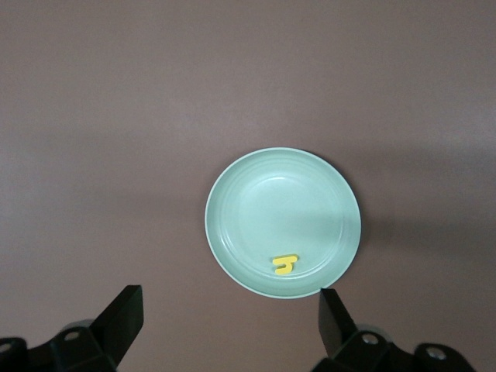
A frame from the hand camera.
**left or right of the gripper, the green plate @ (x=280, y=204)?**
Right

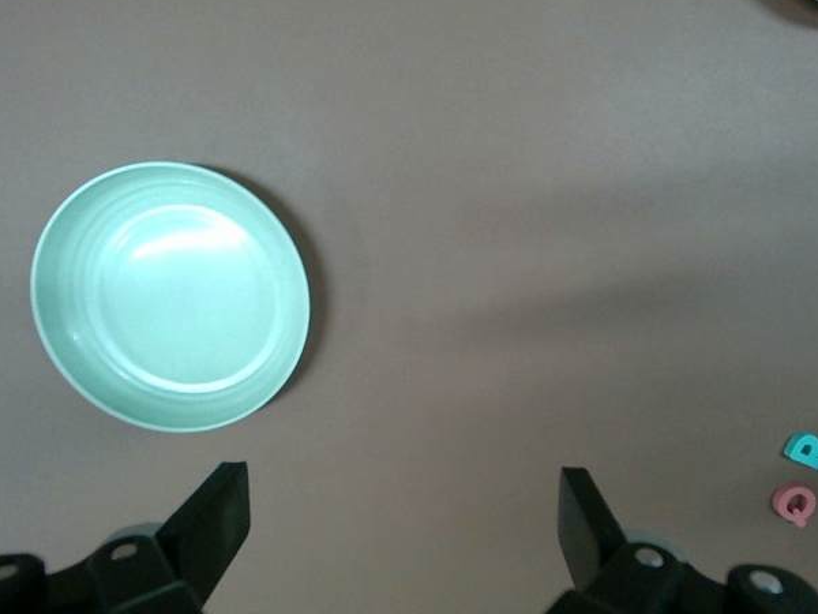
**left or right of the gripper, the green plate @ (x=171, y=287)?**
Left

